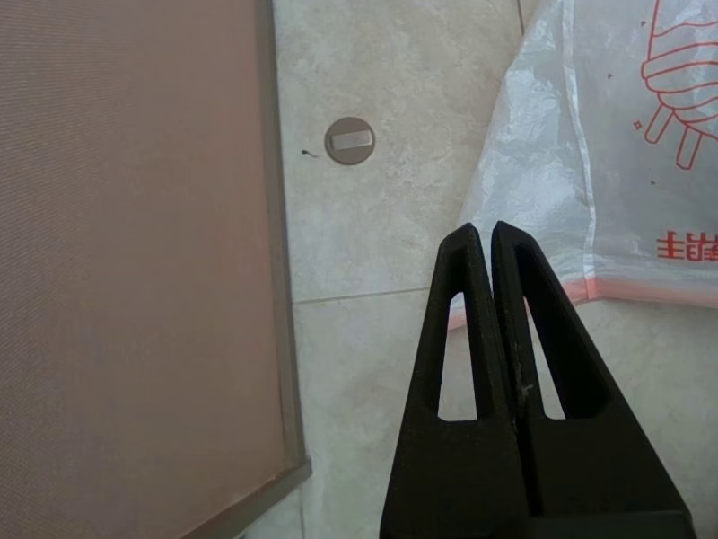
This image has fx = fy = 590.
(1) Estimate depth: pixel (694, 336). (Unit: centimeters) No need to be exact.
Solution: about 60 cm
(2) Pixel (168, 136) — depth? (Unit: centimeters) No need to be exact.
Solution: about 43 cm
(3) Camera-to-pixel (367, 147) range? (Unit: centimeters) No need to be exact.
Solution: about 70 cm
